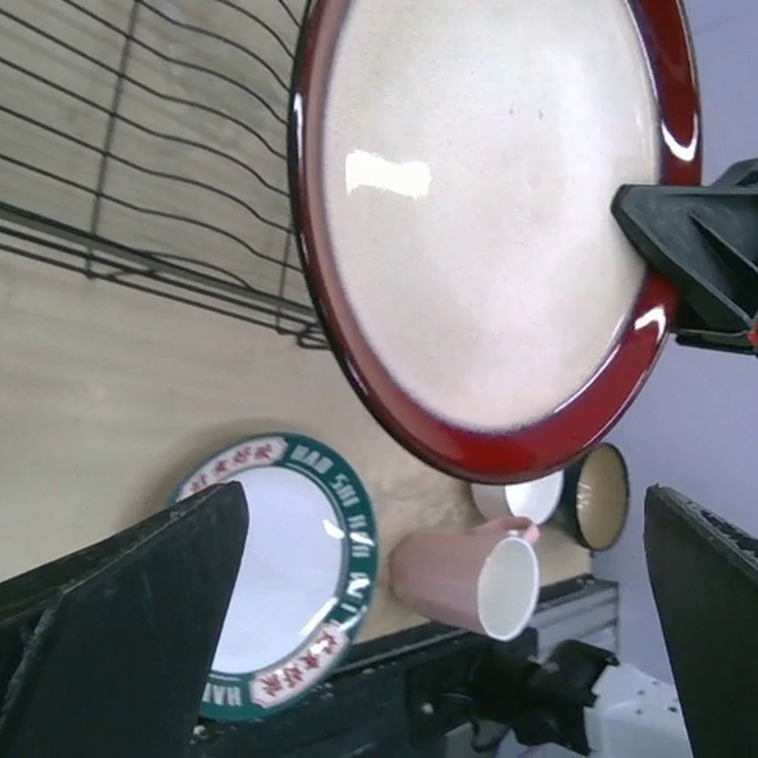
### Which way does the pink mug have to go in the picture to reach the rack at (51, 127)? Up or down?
Up

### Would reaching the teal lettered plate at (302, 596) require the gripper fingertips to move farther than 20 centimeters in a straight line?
Yes

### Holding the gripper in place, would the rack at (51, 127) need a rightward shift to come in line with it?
Yes

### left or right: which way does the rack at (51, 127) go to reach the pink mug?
Right

